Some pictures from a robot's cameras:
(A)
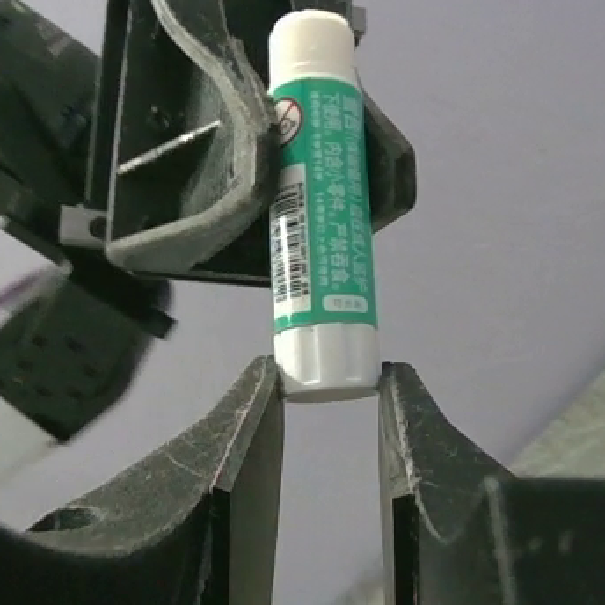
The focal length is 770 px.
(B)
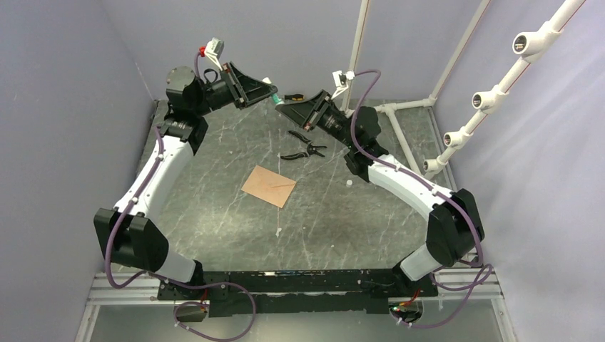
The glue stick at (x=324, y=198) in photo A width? about 0.02 metres
